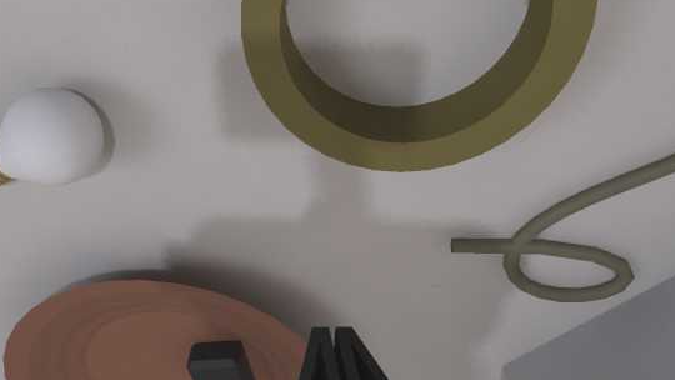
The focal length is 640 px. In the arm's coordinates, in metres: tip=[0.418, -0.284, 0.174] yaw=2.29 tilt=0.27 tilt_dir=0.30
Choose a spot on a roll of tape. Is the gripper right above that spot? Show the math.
Roll of tape: pixel (449, 116)
Spot straight below the gripper: (337, 3)
Error right in the picture ~ 0.040 m
Error up in the picture ~ -0.031 m
Picture right, in the arm's axes = (cos(yaw), sin(yaw)) = (cos(2.29), sin(2.29)) = (-0.659, 0.752)
Picture up, in the arm's axes = (-sin(yaw), cos(yaw)) = (-0.752, -0.659)
Move = error right * picture right + error up * picture up = 0.040 * (-0.659, 0.752) + (-0.031) * (-0.752, -0.659) = (-0.003, 0.051) m
New position = tip + move = (0.418, -0.284) + (-0.003, 0.051) = (0.415, -0.233) m
Distance to move = sqrt((-0.003)**2 + 0.051**2) = 0.051 m
Lined up (within 0.02 m)? 0.051 >= 0.02, so no
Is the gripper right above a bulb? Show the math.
Bulb: pixel (38, 143)
Spot straight below the gripper: (337, 3)
Error right in the picture ~ -0.094 m
Error up in the picture ~ -0.040 m
Picture right, in the arm's axes = (cos(yaw), sin(yaw)) = (cos(2.29), sin(2.29)) = (-0.659, 0.752)
Picture up, in the arm's axes = (-sin(yaw), cos(yaw)) = (-0.752, -0.659)
Move = error right * picture right + error up * picture up = -0.094 * (-0.659, 0.752) + (-0.040) * (-0.752, -0.659) = (0.092, -0.044) m
New position = tip + move = (0.418, -0.284) + (0.092, -0.044) = (0.510, -0.328) m
Distance to move = sqrt(0.092**2 + (-0.044)**2) = 0.102 m
Lined up (within 0.02 m)? 0.102 >= 0.02, so no
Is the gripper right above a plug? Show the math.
Plug: pixel (223, 375)
Spot straight below the gripper: (337, 3)
Error right in the picture ~ -0.037 m
Error up in the picture ~ -0.170 m
Picture right, in the arm's axes = (cos(yaw), sin(yaw)) = (cos(2.29), sin(2.29)) = (-0.659, 0.752)
Picture up, in the arm's axes = (-sin(yaw), cos(yaw)) = (-0.752, -0.659)
Move = error right * picture right + error up * picture up = -0.037 * (-0.659, 0.752) + (-0.170) * (-0.752, -0.659) = (0.152, 0.084) m
New position = tip + move = (0.418, -0.284) + (0.152, 0.084) = (0.570, -0.200) m
Distance to move = sqrt(0.152**2 + 0.084**2) = 0.174 m
Lined up (within 0.02 m)? 0.174 >= 0.02, so no
